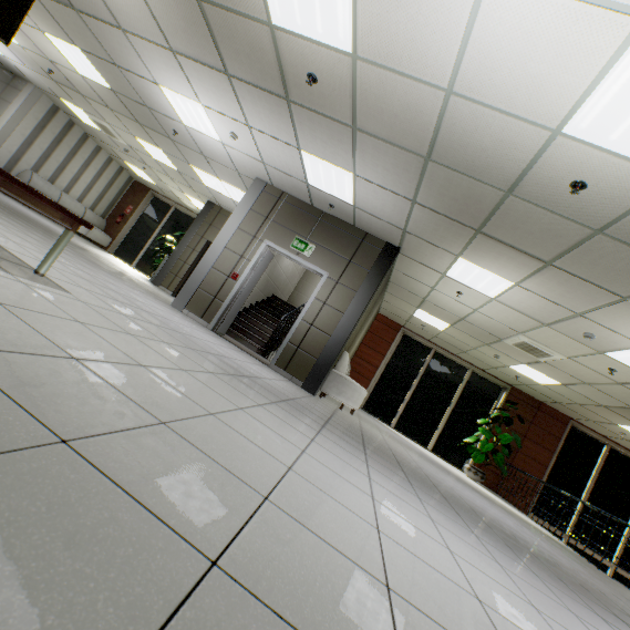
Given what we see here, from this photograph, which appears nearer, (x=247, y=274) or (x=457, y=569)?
(x=457, y=569)

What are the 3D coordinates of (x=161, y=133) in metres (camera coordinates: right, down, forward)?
(-3.70, -4.36, 8.32)

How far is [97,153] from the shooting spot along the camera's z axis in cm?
1321

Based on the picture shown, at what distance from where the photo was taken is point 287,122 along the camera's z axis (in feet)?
16.7

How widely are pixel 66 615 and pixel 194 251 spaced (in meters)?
11.6

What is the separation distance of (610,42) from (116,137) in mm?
12035

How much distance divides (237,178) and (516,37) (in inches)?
266

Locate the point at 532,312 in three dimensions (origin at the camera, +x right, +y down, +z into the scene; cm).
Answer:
(389, -5, 642)

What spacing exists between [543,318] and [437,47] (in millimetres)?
5142

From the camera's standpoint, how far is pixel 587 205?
11.8 feet

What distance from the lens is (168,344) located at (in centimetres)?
305

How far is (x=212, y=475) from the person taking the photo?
124 centimetres

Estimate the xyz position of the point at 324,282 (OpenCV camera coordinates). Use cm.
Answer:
(19, -64, 698)

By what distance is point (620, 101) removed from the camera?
8.48ft

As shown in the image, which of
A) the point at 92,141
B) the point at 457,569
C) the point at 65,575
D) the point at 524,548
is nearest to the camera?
the point at 65,575

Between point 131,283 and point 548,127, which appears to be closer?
point 548,127

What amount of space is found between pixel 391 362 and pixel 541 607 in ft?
35.4

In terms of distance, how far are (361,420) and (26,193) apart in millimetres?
6851

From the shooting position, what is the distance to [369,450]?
4.07m

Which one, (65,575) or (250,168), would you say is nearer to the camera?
(65,575)

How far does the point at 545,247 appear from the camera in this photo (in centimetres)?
456

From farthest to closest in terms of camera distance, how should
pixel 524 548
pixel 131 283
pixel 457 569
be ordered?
1. pixel 131 283
2. pixel 524 548
3. pixel 457 569

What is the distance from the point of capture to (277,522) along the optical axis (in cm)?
120
